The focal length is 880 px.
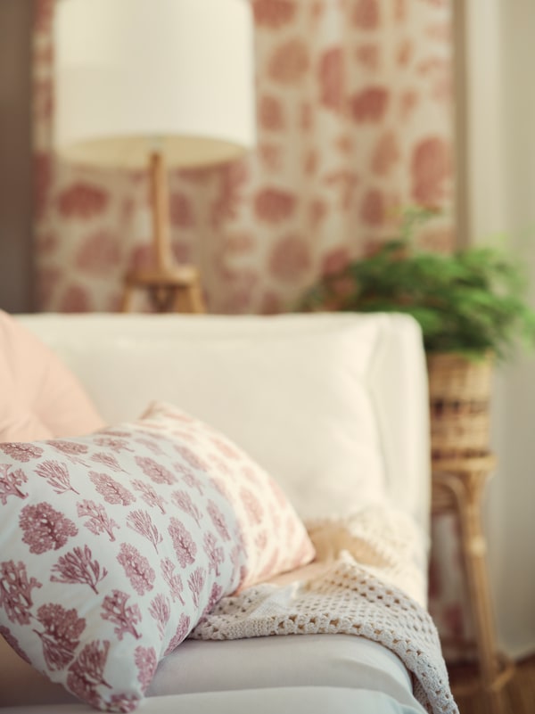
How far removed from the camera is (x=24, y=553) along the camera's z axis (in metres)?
0.73

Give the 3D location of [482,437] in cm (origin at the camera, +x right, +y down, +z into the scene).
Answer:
(47, 18, 193)

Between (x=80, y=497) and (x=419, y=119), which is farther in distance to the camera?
(x=419, y=119)

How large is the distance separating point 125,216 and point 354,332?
1124mm

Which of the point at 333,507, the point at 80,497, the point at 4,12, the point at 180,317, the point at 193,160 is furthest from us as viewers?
the point at 4,12

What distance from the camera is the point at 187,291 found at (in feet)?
6.78

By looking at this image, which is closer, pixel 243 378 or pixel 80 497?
pixel 80 497

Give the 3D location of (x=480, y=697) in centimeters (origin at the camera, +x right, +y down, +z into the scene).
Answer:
(47, 76, 197)

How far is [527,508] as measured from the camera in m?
2.20

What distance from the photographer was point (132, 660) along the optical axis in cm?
69

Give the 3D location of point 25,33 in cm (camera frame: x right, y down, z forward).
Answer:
(-70, -93, 255)

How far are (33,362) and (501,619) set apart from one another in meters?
1.49

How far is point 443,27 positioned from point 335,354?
113 cm

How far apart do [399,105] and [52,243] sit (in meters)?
1.03

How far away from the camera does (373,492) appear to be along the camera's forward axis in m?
1.45

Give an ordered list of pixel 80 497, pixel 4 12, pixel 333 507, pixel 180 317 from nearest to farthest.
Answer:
pixel 80 497 → pixel 333 507 → pixel 180 317 → pixel 4 12

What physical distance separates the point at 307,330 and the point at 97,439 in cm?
77

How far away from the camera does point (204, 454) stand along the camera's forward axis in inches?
41.4

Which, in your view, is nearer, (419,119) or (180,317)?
(180,317)

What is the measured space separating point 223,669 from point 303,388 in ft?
2.31

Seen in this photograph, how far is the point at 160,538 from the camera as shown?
2.64ft

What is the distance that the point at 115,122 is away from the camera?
1799 mm

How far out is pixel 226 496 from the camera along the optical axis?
1.01m
